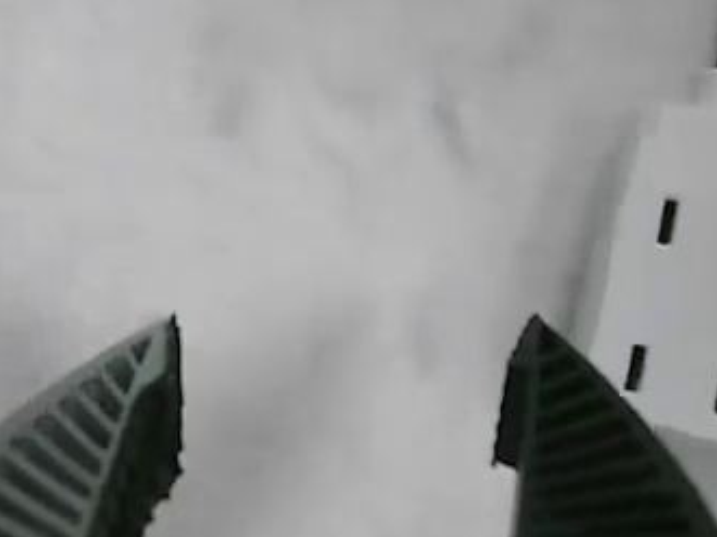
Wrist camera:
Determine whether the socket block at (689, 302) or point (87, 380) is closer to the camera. I'd say point (87, 380).
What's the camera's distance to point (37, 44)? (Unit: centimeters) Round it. 16 cm or so.
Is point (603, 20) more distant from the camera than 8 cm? Yes
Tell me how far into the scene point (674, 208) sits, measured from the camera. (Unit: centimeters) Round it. Point (674, 208) sits about 15 cm away.
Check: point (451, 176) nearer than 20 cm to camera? Yes
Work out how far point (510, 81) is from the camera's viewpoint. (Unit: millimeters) Roughly 153 mm.
